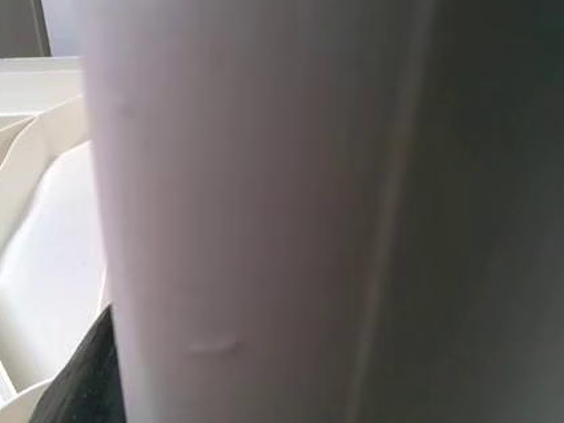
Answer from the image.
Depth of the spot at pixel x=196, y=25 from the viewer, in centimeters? That's 4.5 centimeters.
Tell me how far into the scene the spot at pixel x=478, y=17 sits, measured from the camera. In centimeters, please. Maybe 4.2 centimeters.
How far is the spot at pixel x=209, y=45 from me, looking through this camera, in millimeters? I'd say 45 millimeters.
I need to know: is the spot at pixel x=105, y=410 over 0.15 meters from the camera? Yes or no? no
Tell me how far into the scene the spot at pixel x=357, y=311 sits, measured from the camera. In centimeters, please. It's 5.1 centimeters away.
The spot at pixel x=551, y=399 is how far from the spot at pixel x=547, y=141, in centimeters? 2.9 centimeters
